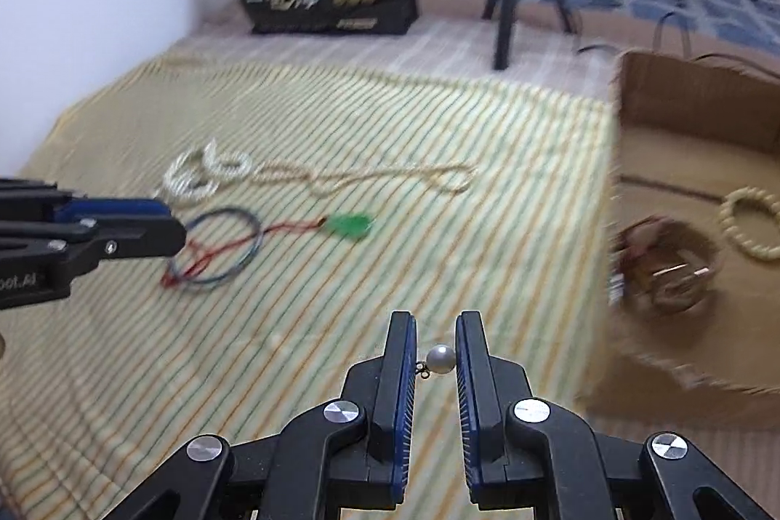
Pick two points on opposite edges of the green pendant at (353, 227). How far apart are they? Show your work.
Actual span ≈ 3.2 cm
Edges: (322, 227), (371, 227)
Span in the image = 371 − 322 = 49 px
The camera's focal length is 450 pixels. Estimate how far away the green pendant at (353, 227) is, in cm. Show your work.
Distance = focal length × actual span ÷ span in the image = 450 × 3.2 ÷ 49 = 29.4 cm
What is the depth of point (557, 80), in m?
0.402
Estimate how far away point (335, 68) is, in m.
0.438
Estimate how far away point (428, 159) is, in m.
0.321
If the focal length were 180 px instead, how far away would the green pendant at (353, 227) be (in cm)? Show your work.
Distance = focal length × actual span ÷ span in the image = 180 × 3.2 ÷ 49 = 11.8 cm
